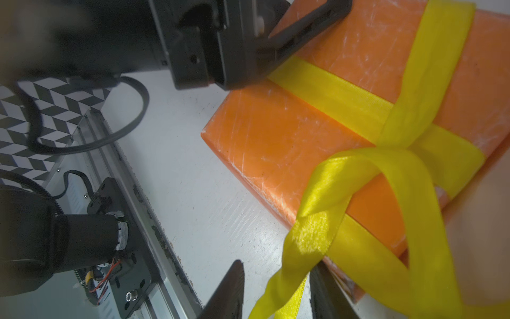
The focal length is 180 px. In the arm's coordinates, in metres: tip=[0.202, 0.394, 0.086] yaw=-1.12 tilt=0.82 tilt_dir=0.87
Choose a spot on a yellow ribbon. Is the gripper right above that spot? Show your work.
Yellow ribbon: at (344, 101)
Going straight down, the gripper lands at: (274, 268)
Error right in the picture ≈ 0.042 m
Error up in the picture ≈ 0.081 m
Picture right, in the arm's axes = (cos(yaw), sin(yaw)) = (cos(-1.12), sin(-1.12)) = (0.436, -0.900)
Picture up, in the arm's axes = (-sin(yaw), cos(yaw)) = (0.900, 0.436)
Move = error right × picture right + error up × picture up = 0.042 × (0.436, -0.900) + 0.081 × (0.900, 0.436) = (0.091, -0.002) m
Target = tip + move = (0.202, 0.394) + (0.091, -0.002) = (0.293, 0.392) m
Distance to move = √(0.091² + (-0.002)²) = 0.091 m
Lined up (within 0.02 m)? 0.091 ≥ 0.02, so no
